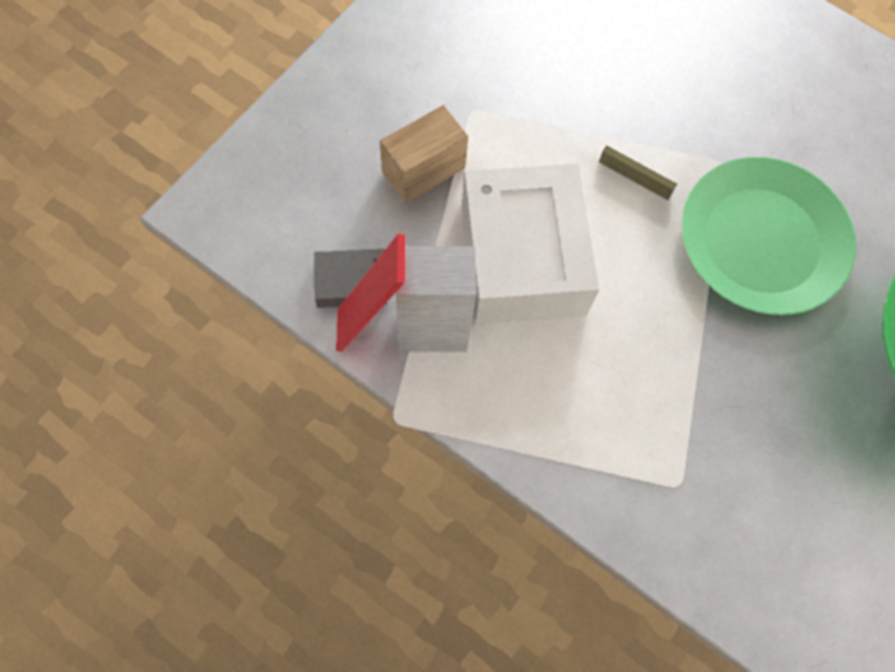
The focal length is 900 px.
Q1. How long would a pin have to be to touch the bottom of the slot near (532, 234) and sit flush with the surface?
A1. roughly 3 mm

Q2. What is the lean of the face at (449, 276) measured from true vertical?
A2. roughly 90°

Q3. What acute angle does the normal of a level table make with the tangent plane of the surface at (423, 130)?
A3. roughly 90°

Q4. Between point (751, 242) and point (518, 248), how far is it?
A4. roughly 270 mm

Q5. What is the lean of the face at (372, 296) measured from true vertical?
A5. roughly 20°

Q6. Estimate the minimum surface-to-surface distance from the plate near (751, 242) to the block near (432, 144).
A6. roughly 238 mm

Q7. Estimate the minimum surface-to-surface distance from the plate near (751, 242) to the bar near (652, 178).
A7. roughly 15 mm

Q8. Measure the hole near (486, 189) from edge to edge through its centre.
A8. roughly 12 mm

